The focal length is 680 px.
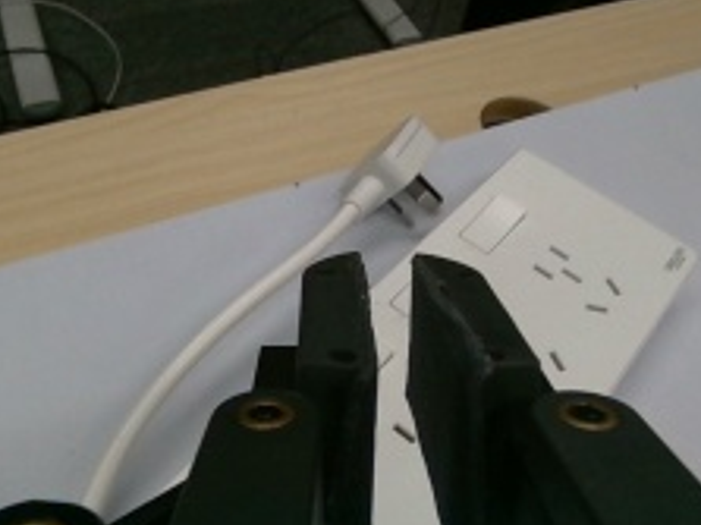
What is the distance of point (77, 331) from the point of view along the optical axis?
24.4 cm

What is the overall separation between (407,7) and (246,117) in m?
1.373

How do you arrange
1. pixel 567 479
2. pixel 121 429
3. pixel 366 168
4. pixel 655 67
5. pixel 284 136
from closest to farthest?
pixel 567 479 → pixel 121 429 → pixel 366 168 → pixel 284 136 → pixel 655 67

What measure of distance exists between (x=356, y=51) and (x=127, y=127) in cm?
122.0

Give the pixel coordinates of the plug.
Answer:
(397,177)

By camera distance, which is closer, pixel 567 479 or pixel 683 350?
pixel 567 479

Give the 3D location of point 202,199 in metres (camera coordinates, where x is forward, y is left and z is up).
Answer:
(0.320, 0.069, 0.029)

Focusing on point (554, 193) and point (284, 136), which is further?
point (284, 136)

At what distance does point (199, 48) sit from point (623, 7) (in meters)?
1.132

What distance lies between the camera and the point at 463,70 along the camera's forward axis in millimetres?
401

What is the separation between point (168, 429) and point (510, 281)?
13.1cm

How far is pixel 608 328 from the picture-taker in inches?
9.50

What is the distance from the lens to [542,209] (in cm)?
27.3

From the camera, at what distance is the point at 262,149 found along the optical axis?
0.345 m

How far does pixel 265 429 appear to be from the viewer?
0.227ft

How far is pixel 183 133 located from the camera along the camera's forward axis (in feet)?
1.135

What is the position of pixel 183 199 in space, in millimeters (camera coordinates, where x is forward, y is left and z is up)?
(319, 78, 29)

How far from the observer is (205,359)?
9.59 inches
